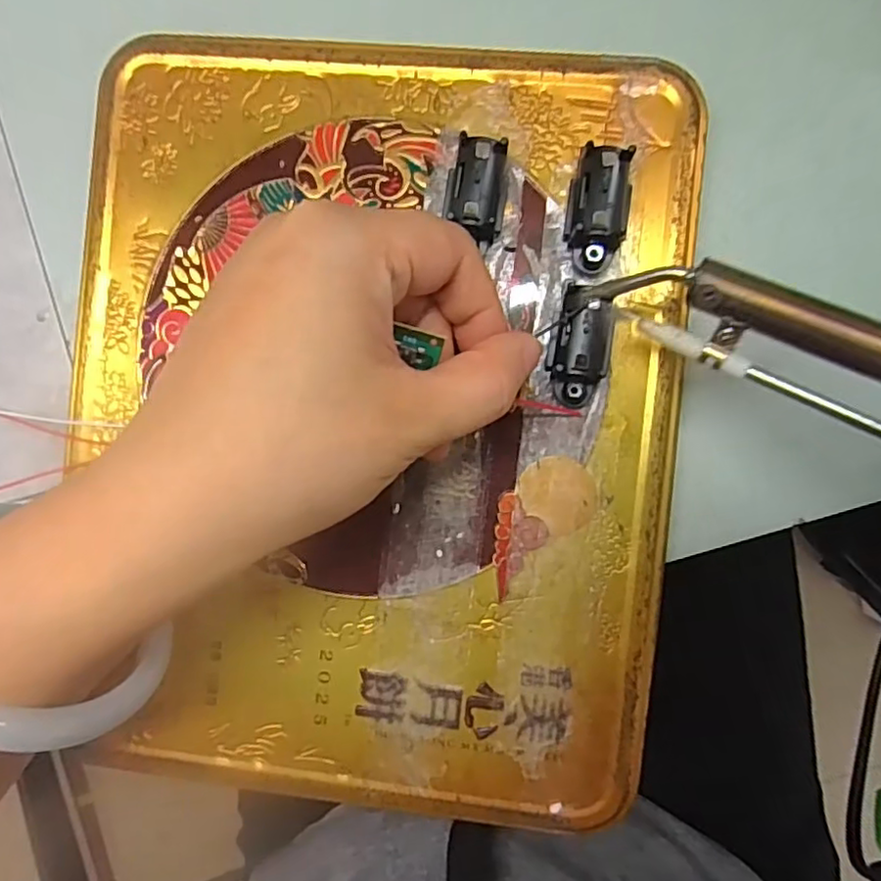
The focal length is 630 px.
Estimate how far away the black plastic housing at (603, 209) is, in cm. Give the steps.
Edge pixels: (606, 145), (587, 277)
Actual size ≈ 3.9 cm
Apparent size = √((606 - 587)² + (277 - 145)²) = 133 px
Depth = focal length · actual size / apparent size = 630 · 3.9 / 133 = 18.5 cm
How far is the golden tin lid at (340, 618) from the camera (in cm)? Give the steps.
Edge pixels: (395, 44), (399, 809)
Actual size ≈ 23.6 cm
Apparent size = √((399 - 395)² + (809 - 44)²) = 765 px
Depth = focal length · actual size / apparent size = 630 · 23.6 / 765 = 19.4 cm
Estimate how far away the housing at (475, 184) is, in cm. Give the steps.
Edge pixels: (501, 138), (483, 252)
Actual size ≈ 3.4 cm
Apparent size = √((501 - 483)² + (252 - 138)²) = 115 px
Depth = focal length · actual size / apparent size = 630 · 3.4 / 115 = 18.6 cm
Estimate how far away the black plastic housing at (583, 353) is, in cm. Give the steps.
Edge pixels: (586, 286), (558, 403)
Actual size ≈ 3.6 cm
Apparent size = √((586 - 558)² + (403 - 286)²) = 120 px
Depth = focal length · actual size / apparent size = 630 · 3.6 / 120 = 18.9 cm
